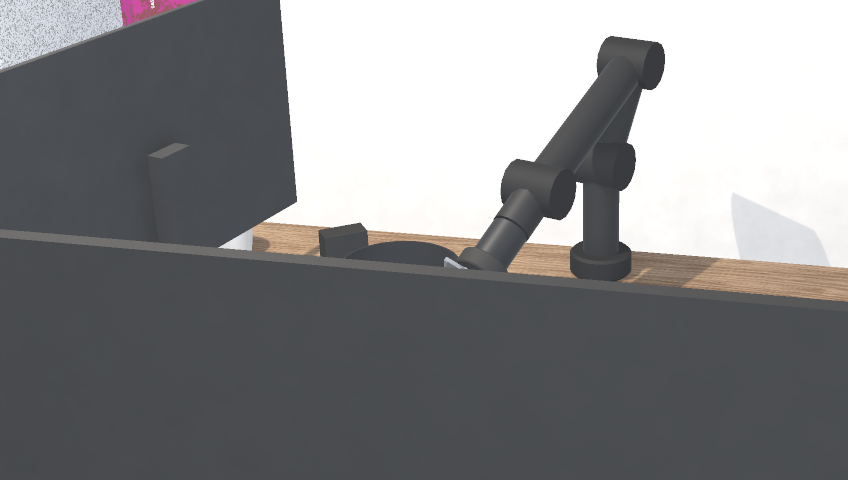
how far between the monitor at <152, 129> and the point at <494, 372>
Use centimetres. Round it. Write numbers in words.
Sixty-eight centimetres.
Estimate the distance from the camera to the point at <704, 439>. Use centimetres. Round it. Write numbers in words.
One hundred thirty centimetres.
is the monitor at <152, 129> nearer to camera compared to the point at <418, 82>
Yep.
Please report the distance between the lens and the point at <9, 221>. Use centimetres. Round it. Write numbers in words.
One hundred sixty-one centimetres.
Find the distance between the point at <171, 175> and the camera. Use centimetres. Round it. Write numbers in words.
One hundred eighty-one centimetres.
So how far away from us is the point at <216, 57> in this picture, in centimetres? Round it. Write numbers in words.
One hundred eighty-eight centimetres.
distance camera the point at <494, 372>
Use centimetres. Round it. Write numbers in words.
One hundred thirty-three centimetres.
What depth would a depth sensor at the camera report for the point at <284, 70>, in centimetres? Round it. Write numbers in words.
Two hundred two centimetres.
